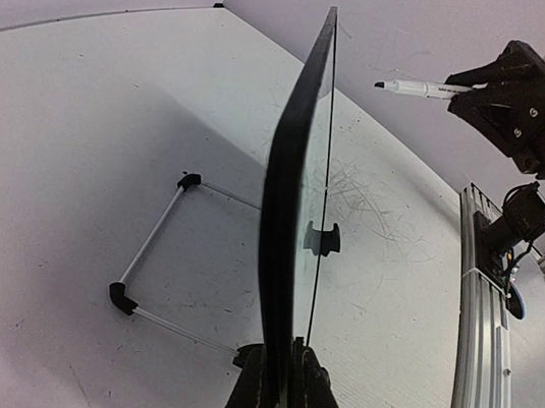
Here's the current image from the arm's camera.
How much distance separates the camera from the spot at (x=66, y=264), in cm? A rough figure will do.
I'd estimate 22 centimetres.
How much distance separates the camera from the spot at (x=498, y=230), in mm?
I'd say 538 millimetres.
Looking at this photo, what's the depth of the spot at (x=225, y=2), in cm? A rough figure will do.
77 centimetres or so.
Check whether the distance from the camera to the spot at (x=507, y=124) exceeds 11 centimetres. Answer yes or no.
Yes.
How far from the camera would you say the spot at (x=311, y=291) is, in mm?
The spot at (x=311, y=291) sits about 323 millimetres away.
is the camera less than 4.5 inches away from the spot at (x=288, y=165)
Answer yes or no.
Yes.
